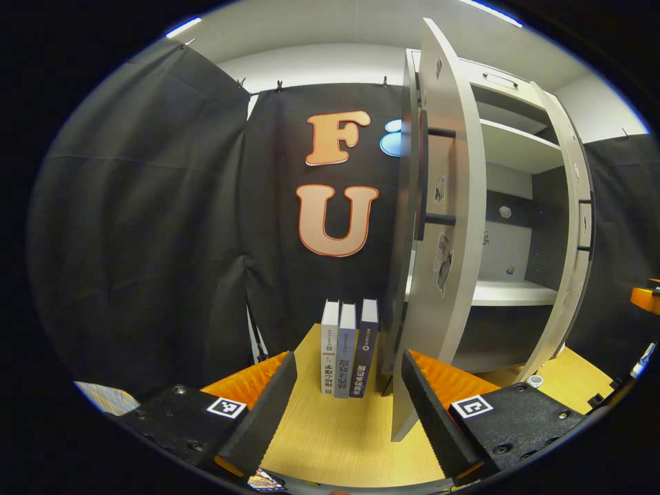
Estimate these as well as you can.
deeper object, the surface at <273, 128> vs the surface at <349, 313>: The surface at <273, 128>
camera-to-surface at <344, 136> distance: 0.825 m
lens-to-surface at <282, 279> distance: 0.965 m
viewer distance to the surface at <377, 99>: 0.780 m
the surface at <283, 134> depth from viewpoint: 0.881 m
